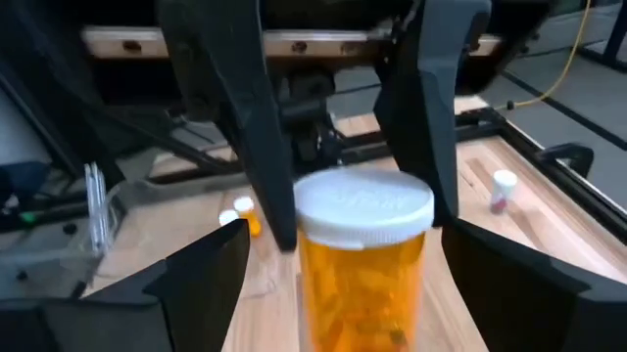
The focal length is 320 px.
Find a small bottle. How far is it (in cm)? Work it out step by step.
Pixel: (245, 205)
Endpoints: (239, 198), (260, 232)
Size in pixels = √((260 - 239)² + (232 - 198)²) = 40 px
True size ≈ 6.4 cm
Distance from the camera = focal length × true size / size in pixels = 320 × 6.4 / 40 = 51.2 cm
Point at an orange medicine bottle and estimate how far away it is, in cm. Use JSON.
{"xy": [364, 206], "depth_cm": 8.8}
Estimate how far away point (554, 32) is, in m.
3.255
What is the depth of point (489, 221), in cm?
44.9
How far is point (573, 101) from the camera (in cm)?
225.1
